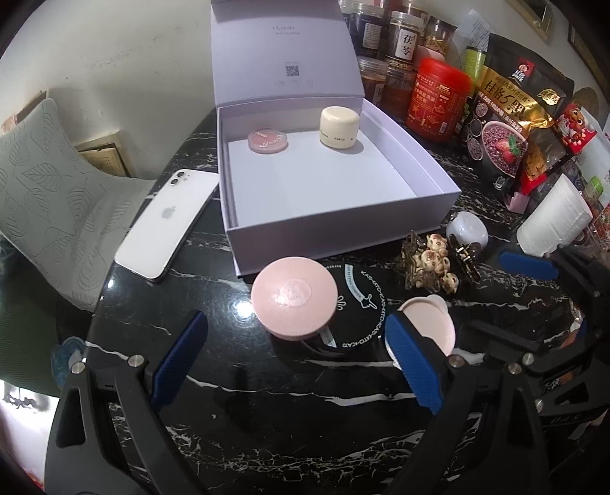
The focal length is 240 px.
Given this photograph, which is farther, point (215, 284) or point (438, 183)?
point (438, 183)

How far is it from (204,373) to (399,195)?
0.272 m

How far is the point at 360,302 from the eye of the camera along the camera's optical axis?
0.153 m

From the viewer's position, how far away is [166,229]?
21.1cm

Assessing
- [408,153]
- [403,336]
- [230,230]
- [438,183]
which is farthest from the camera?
[408,153]

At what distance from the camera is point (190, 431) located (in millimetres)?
118

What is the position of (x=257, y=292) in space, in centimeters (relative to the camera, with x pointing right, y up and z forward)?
(-2.3, -2.8, 13.3)

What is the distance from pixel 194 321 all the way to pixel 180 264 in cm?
12.0

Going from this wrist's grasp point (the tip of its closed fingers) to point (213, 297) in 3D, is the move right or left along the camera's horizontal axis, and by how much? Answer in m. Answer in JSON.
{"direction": "left", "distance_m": 0.070}

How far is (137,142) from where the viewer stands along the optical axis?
607 mm

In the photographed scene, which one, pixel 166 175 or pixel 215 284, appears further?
pixel 166 175

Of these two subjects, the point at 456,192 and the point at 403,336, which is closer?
the point at 403,336

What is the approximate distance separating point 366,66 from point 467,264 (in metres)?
0.328

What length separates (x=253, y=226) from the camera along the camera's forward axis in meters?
0.151

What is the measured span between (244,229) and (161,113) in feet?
2.136

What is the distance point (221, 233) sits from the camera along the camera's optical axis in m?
0.220

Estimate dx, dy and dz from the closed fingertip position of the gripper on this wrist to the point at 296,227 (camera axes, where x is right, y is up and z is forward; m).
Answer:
(0.000, 0.046, 0.034)

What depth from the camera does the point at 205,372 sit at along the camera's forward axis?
147 millimetres

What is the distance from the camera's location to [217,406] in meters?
0.133

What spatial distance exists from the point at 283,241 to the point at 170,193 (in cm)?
16.2

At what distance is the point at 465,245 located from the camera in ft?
0.577

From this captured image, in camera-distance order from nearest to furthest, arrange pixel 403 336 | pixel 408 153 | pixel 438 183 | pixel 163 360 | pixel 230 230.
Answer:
pixel 163 360
pixel 403 336
pixel 230 230
pixel 438 183
pixel 408 153

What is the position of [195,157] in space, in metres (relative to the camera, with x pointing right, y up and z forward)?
(-0.144, 0.122, 0.293)

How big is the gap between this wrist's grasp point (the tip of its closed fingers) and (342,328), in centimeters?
3.7

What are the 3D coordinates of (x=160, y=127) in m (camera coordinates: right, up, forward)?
(-0.424, 0.362, 0.569)

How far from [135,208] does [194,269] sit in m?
0.606

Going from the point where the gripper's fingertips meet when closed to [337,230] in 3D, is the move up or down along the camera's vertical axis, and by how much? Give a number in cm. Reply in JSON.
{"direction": "up", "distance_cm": 4.6}
